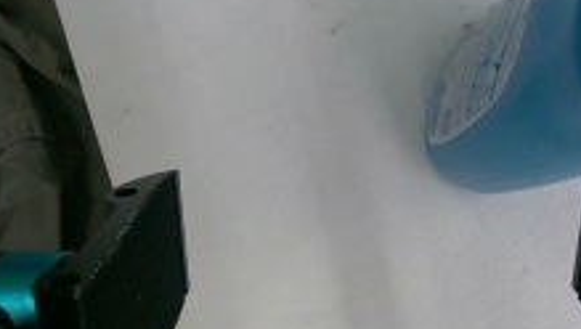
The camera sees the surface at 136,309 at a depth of 8.3 cm.
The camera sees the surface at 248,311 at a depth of 26.3 cm.
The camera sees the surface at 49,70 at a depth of 33.4 cm.
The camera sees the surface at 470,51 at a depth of 20.8 cm.
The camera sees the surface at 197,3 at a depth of 27.6 cm.
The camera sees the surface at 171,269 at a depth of 9.8 cm.
